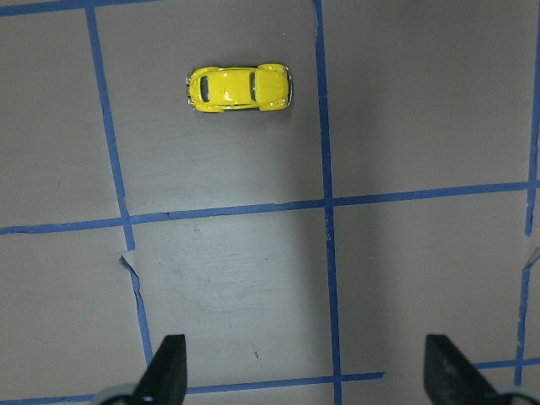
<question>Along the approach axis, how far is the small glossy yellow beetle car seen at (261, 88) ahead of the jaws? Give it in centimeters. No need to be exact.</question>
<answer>Around 27 cm to go.</answer>
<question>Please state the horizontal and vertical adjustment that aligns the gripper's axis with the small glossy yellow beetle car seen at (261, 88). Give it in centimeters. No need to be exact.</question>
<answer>The move is 3 cm left and 15 cm up.</answer>
